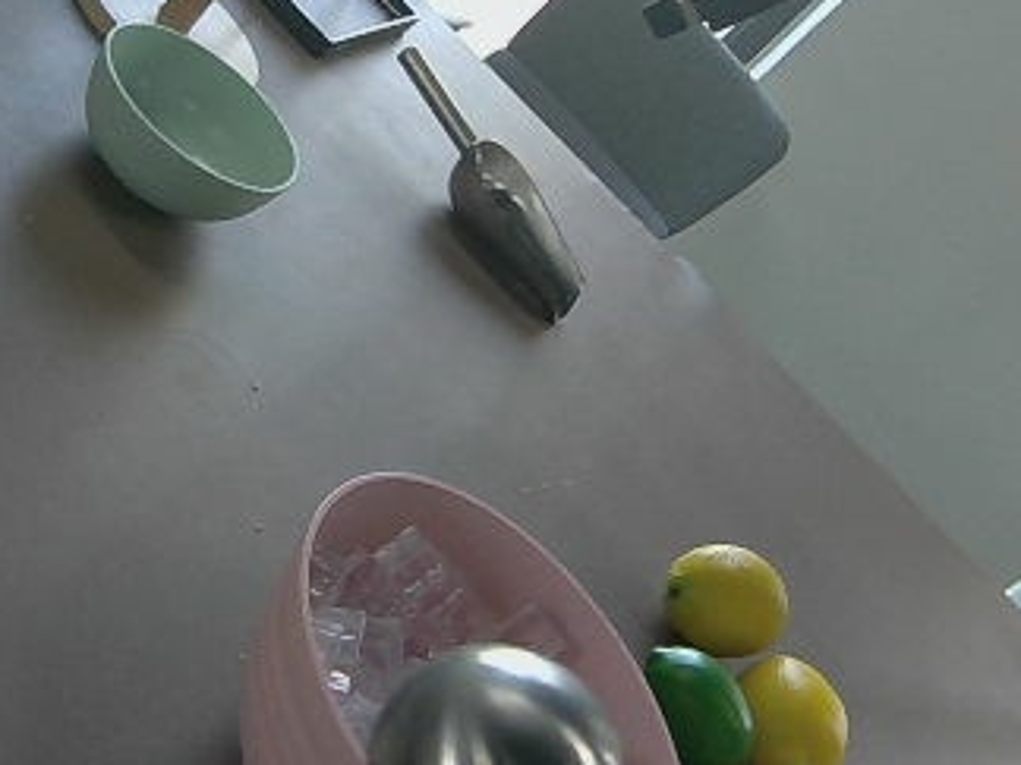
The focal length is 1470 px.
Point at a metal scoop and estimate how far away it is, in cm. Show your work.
Position in the image: (499, 206)
Opposite edges: (410, 49), (559, 316)
Span in the image = √((559 − 410)² + (316 − 49)²) = 306 px
Real span ≈ 23.5 cm
Distance from the camera = focal length × real span ÷ span in the image = 1470 × 23.5 ÷ 306 = 112.9 cm
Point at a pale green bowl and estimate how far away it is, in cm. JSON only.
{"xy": [212, 133], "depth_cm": 88.6}
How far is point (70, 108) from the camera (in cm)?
84.8
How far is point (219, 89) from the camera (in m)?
0.886
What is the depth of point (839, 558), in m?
1.161
